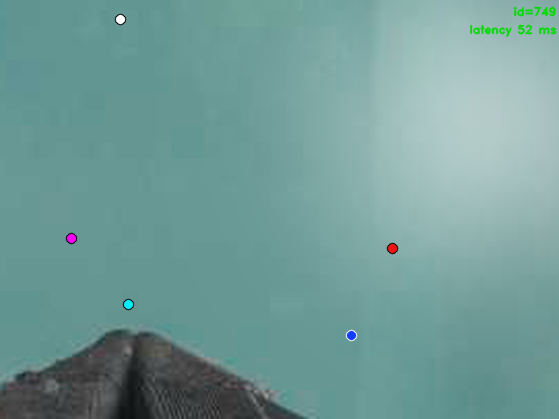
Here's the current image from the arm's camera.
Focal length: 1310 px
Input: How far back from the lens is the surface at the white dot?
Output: 43.6 cm
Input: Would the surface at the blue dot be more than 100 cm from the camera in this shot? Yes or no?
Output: no
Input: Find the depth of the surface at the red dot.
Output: 46.1 cm
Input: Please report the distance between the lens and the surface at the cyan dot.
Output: 45.1 cm
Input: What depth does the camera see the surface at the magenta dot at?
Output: 44.5 cm
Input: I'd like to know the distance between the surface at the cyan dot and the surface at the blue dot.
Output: 7.9 cm
